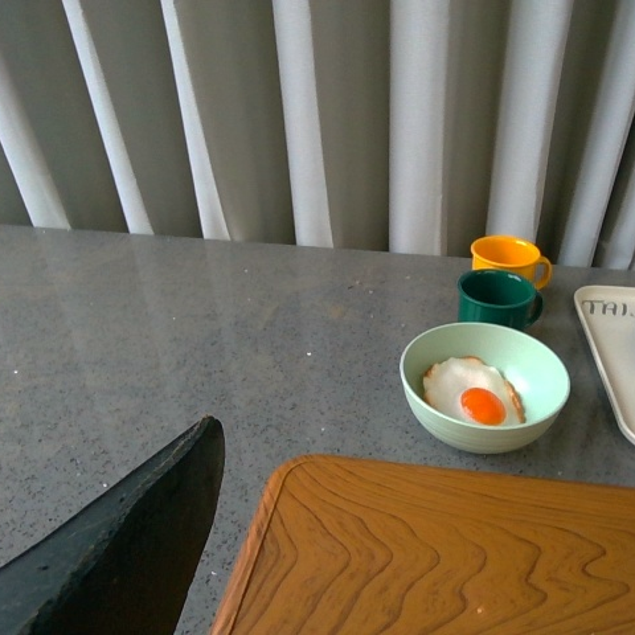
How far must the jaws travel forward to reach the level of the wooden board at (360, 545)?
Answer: 13.8 cm
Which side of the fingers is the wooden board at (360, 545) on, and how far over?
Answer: Left 2.3 cm
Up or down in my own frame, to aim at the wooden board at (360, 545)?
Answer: Down
